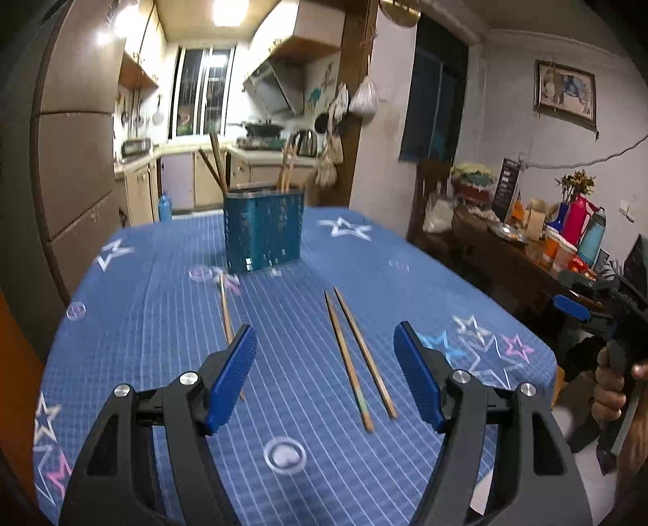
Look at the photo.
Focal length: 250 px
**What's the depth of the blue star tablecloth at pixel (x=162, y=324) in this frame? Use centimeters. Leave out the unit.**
28.2

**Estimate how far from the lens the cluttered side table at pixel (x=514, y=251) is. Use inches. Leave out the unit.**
28.9

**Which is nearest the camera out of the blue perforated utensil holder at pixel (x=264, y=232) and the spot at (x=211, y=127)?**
blue perforated utensil holder at pixel (x=264, y=232)

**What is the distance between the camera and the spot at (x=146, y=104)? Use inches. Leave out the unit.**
75.9

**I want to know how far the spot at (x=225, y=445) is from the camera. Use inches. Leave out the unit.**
6.7

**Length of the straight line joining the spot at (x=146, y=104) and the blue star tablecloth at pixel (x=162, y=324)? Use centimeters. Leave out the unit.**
331.4

